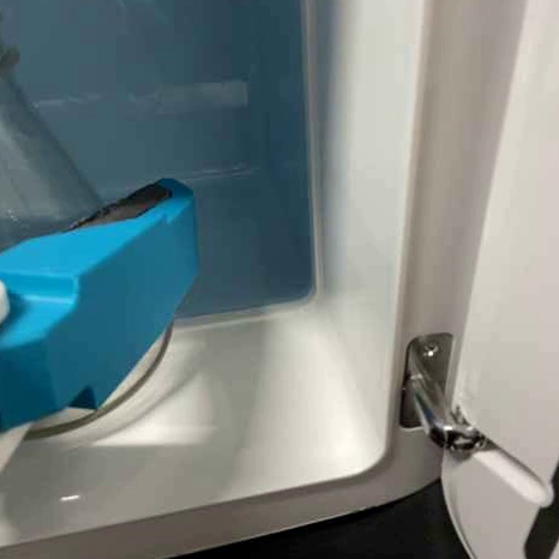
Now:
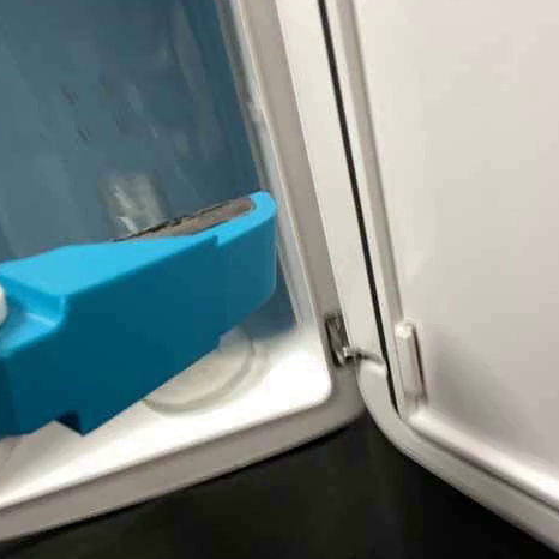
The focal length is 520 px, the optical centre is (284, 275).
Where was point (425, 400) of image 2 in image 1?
out of view
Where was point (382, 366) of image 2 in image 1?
[533, 485]
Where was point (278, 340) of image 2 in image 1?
[280, 311]
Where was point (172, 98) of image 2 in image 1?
out of view
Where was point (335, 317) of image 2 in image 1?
[436, 344]
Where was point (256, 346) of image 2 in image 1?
[240, 315]
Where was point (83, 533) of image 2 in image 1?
out of view
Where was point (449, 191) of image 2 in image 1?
out of view
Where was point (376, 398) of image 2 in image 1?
[481, 514]
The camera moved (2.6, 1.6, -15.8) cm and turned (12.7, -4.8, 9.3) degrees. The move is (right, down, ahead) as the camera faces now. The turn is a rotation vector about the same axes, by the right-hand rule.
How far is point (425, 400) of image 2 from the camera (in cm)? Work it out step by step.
Match in image 1: out of view, so can't triangulate
Estimated depth ≈ 24.8 cm
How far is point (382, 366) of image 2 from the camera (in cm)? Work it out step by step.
Match in image 1: (533, 485)
Lens distortion: small
Without the rotation = (533, 485) rotated by (-12.7, 4.8, -9.3) degrees = (671, 593)
Disparity in x = 671 − 382 = 289 px
Pixels from centre = 671 − 284 = 387 px
Depth = (focal length × move right − pixels from centre × move ahead) / disparity = (520 × 2.6 − 387 × (-15.8)) / 289 = (1352 − (-6114.6)) / 289 = 7466.6 / 289 = 25.8 cm
